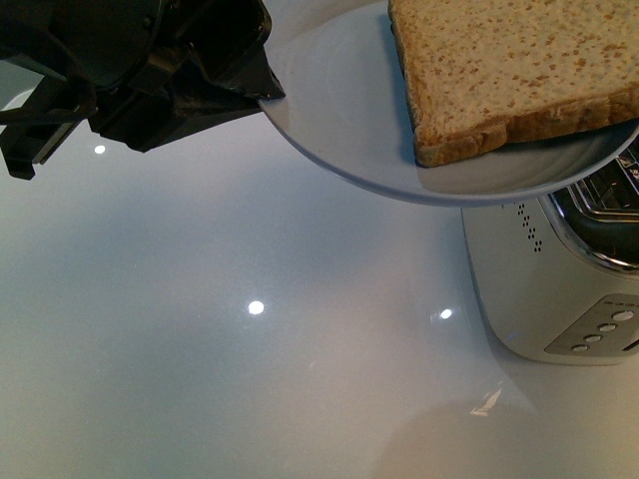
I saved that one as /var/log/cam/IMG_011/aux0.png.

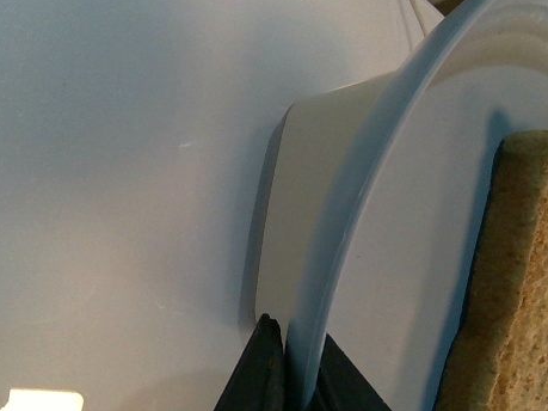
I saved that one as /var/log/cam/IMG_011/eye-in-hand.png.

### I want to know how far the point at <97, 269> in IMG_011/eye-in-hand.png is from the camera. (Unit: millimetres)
approx. 356 mm

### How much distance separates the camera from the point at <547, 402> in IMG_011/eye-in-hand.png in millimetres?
approx. 140 mm

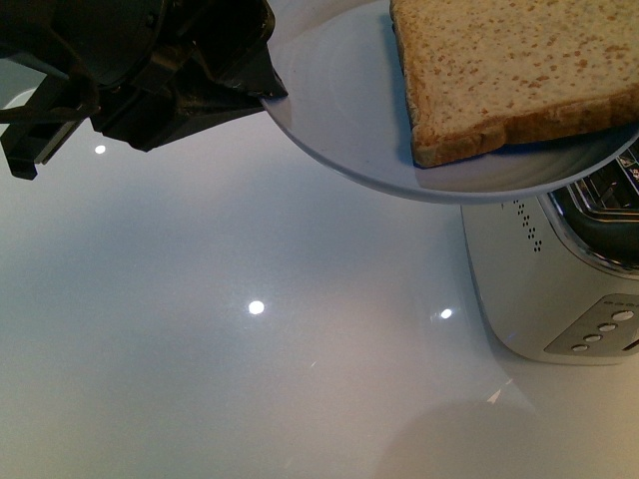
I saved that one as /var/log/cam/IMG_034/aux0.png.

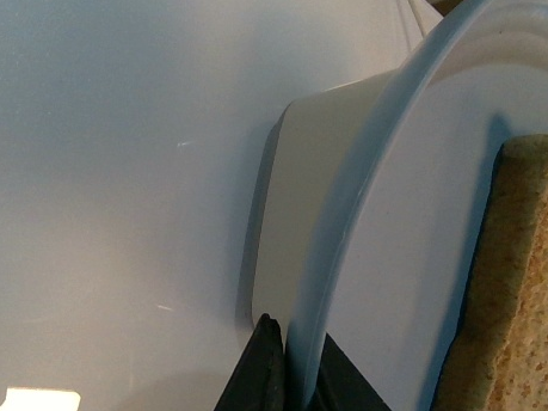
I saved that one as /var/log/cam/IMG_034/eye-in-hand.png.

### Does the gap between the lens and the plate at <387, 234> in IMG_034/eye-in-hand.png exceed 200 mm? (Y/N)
N

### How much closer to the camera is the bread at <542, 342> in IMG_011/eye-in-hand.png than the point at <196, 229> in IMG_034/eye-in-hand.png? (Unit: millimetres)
276 mm

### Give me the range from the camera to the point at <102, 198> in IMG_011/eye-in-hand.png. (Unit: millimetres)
approx. 362 mm

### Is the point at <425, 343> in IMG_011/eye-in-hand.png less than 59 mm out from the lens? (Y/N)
N

